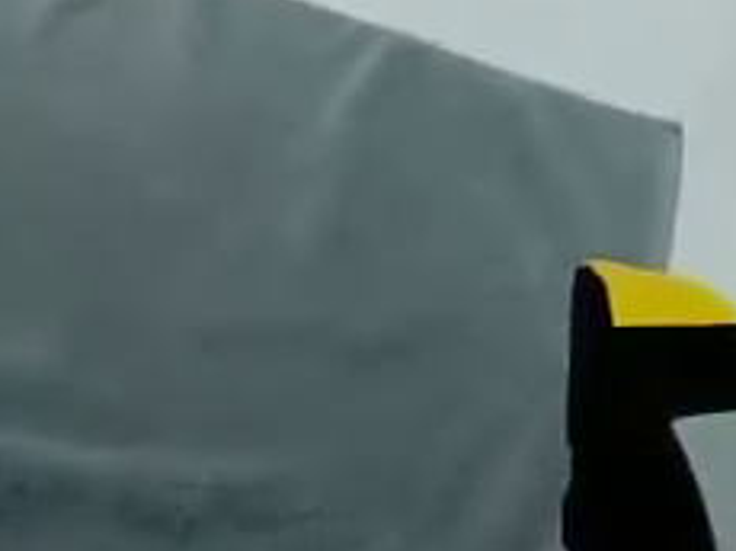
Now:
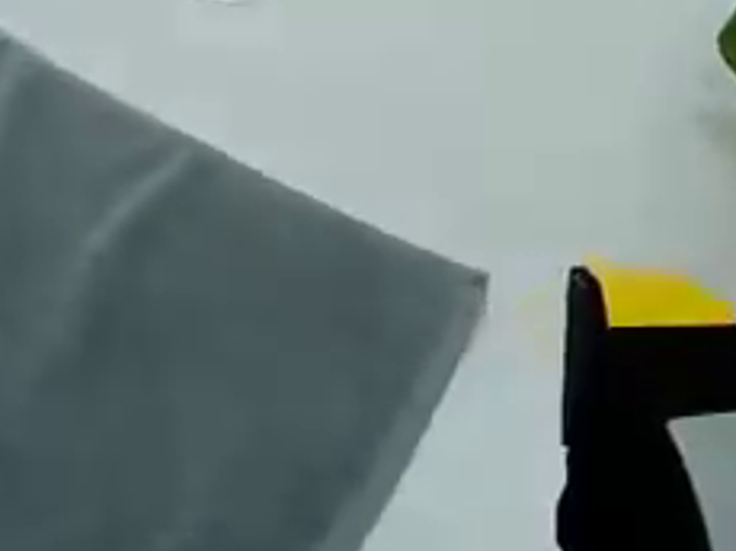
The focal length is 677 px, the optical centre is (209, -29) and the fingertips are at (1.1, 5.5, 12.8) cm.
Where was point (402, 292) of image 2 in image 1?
[611, 144]
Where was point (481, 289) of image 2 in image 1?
[679, 138]
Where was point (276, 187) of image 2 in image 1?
[475, 63]
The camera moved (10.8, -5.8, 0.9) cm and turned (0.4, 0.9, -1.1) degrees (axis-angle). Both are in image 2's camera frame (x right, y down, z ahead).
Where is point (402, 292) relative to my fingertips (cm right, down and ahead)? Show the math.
In image 1: (611, 144)
Lens distortion: too large to triangulate
Depth ≈ 28.8 cm
Right of the camera ≈ 9.2 cm
Down from the camera ≈ 15.3 cm
From the fingertips = (right, down, depth) - fingertips = (9.2, 15.3, 28.8) - (1.1, 5.5, 12.8) = (8.1, 9.8, 16.0) cm
Between the fingers? no
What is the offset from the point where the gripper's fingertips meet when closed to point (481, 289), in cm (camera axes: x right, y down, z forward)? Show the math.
In image 1: (679, 138)
Lens distortion: too large to triangulate
Depth ≈ 28.4 cm
Right of the camera ≈ 13.2 cm
Down from the camera ≈ 15.5 cm
From the fingertips = (right, down, depth) - fingertips = (13.2, 15.5, 28.4) - (1.1, 5.5, 12.8) = (12.1, 10.0, 15.6) cm
Between the fingers? no
